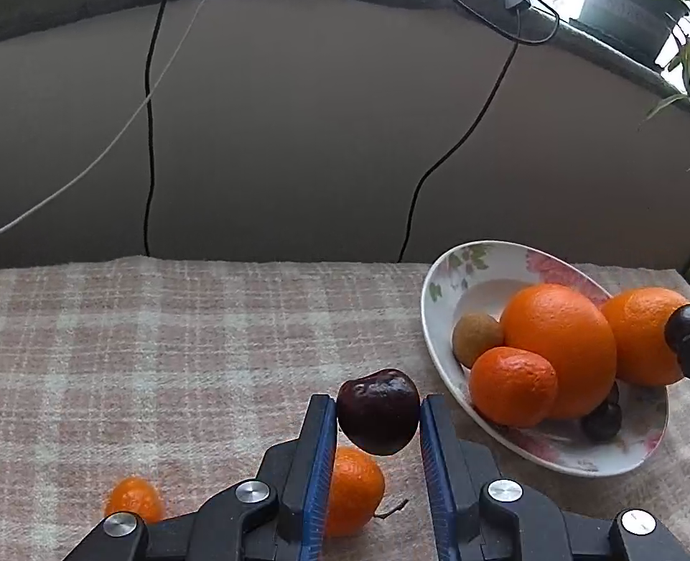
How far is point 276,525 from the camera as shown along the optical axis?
2.92 inches

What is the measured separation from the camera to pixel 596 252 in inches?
23.15

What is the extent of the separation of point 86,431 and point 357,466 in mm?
123

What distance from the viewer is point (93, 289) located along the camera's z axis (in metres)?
0.23

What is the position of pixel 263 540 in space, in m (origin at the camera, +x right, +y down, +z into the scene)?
(-0.016, 0.047, 0.070)

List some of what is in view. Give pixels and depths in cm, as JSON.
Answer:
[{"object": "pink checked cloth", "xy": [99, 362], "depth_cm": 19.6}, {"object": "kiwi", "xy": [476, 335], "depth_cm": 21.5}, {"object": "mandarin", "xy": [513, 386], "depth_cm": 17.1}, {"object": "dark red plum", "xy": [379, 411], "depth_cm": 11.4}, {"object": "floral plate", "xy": [449, 276], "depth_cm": 26.4}, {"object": "potted plant", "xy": [632, 4], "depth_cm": 38.0}]

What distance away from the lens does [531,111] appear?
395mm

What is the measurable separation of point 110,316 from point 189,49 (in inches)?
7.97

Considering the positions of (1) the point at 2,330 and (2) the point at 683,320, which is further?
(1) the point at 2,330

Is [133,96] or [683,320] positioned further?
[133,96]

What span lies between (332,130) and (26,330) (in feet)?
0.92

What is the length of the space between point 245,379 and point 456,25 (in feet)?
1.05

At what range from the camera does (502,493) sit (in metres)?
0.07

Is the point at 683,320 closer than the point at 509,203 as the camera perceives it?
Yes

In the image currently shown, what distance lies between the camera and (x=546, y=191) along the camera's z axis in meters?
0.48

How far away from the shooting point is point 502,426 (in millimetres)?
190

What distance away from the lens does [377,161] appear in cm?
39.5

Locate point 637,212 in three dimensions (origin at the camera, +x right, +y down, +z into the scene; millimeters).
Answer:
(434, -106, 549)
